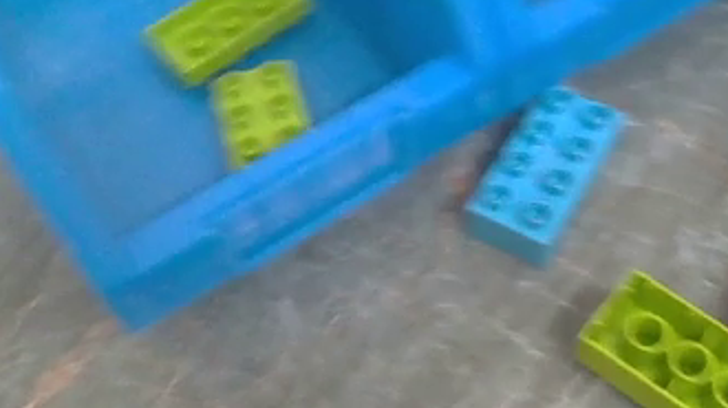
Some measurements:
(1) If the camera wanted to lean toward the light blue brick near 548,173, which way would it lean, right or left?
Solution: right
(2) If you push the light blue brick near 548,173 toward the centre of the photo, on which side of it are you, right or left?
Solution: right
